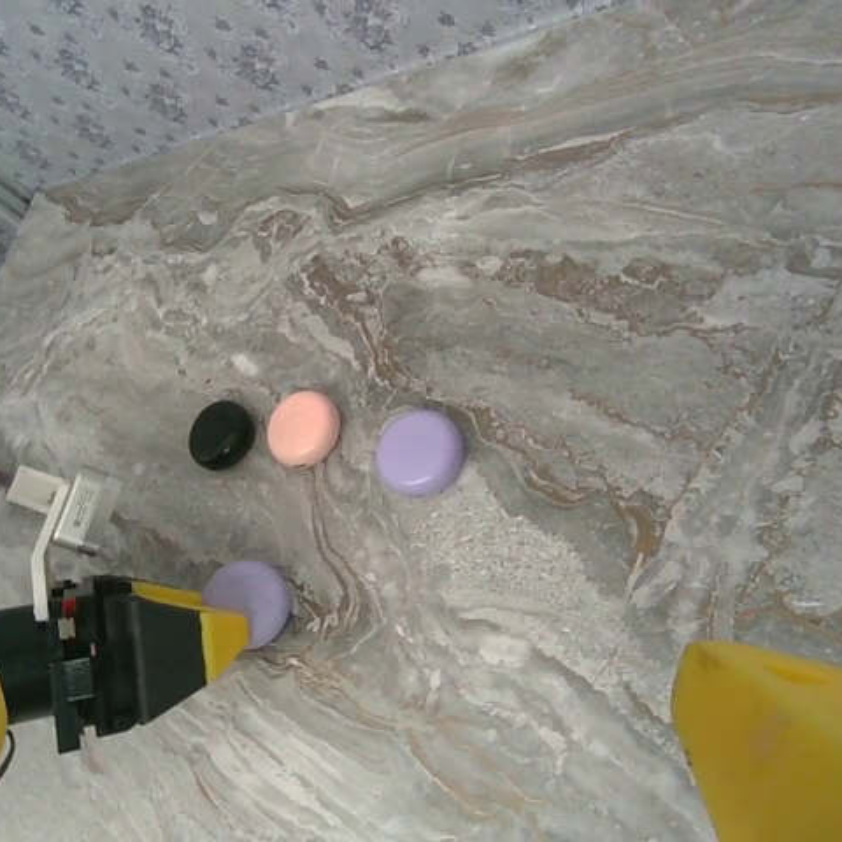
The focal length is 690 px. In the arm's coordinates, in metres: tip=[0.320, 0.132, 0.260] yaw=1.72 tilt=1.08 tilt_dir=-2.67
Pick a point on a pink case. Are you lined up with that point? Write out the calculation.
Pink case: at (306, 430)
Spot straight below the gripper: (650, 774)
Error right in the image ≈ -0.150 m
Error up in the image ≈ 0.191 m
Image right, in the arm's axes = (cos(yaw), sin(yaw)) = (cos(1.72), sin(1.72)) = (-0.149, 0.989)
Image up, in the arm's axes = (-sin(yaw), cos(yaw)) = (-0.989, -0.149)
Move = error right × image right + error up × image up = -0.150 × (-0.149, 0.989) + 0.191 × (-0.989, -0.149) = (-0.167, -0.177) m
Target = tip + move = (0.320, 0.132) + (-0.167, -0.177) = (0.153, -0.045) m
Distance to move = √((-0.167)² + (-0.177)²) = 0.243 m
Lined up (within 0.02 m)? 0.243 ≥ 0.02, so no
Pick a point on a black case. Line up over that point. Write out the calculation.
Black case: at (220, 434)
Spot straight below the gripper: (650, 774)
Error right in the image ≈ -0.218 m
Error up in the image ≈ 0.209 m
Image right, in the arm's axes = (cos(yaw), sin(yaw)) = (cos(1.72), sin(1.72)) = (-0.149, 0.989)
Image up, in the arm's axes = (-sin(yaw), cos(yaw)) = (-0.989, -0.149)
Move = error right × image right + error up × image up = -0.218 × (-0.149, 0.989) + 0.209 × (-0.989, -0.149) = (-0.174, -0.247) m
Target = tip + move = (0.320, 0.132) + (-0.174, -0.247) = (0.146, -0.115) m
Distance to move = √((-0.174)² + (-0.247)²) = 0.302 m
Lined up already (within 0.02 m)? 0.302 ≥ 0.02, so no
